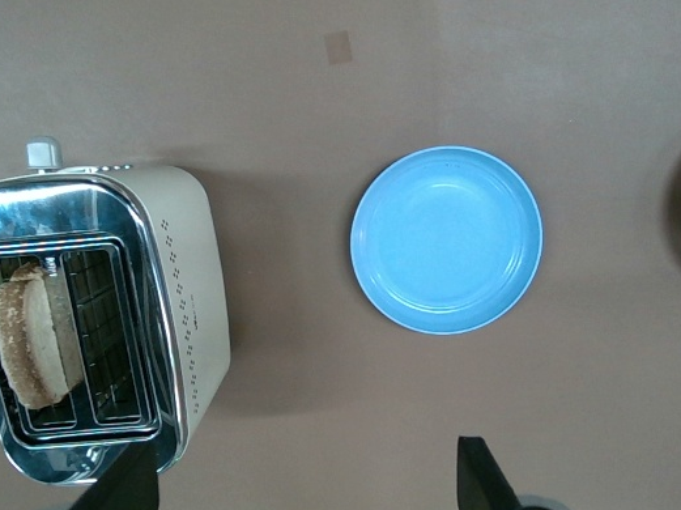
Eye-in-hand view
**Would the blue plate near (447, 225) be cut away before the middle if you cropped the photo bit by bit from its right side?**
yes

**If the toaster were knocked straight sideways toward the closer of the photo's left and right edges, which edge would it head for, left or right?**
left

